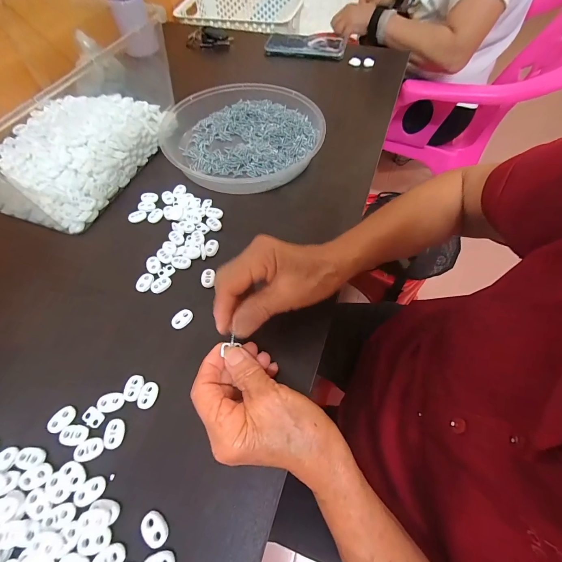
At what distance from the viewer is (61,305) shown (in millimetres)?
325

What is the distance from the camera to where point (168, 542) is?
20.8cm

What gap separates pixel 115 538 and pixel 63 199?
0.367m

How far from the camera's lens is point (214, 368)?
22.2 cm

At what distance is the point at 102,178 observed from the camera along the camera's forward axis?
36.8cm

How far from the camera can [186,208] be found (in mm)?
374

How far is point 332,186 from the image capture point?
1.349 feet

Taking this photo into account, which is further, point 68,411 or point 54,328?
point 54,328

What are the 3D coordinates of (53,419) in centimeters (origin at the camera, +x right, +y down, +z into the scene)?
(-19.7, 12.0, 24.8)

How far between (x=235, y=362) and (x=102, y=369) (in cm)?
14.6

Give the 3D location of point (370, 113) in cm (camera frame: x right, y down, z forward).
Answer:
(17.3, -32.4, 55.2)

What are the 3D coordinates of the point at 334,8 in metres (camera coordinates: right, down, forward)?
(0.194, -0.990, 1.040)

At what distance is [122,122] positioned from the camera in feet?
1.313

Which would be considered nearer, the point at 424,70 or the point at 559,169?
the point at 559,169

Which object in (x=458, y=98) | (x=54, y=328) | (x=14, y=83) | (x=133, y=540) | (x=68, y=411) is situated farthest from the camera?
(x=458, y=98)

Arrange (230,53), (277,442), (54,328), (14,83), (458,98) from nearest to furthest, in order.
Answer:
(277,442), (54,328), (14,83), (230,53), (458,98)

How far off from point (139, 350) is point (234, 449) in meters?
0.155

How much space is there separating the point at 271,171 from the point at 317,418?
1.082 feet

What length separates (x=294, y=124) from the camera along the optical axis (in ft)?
1.442

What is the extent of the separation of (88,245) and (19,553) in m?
0.292

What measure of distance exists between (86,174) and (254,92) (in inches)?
11.53

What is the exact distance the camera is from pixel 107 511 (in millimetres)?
212

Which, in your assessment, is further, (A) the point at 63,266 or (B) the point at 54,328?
(A) the point at 63,266
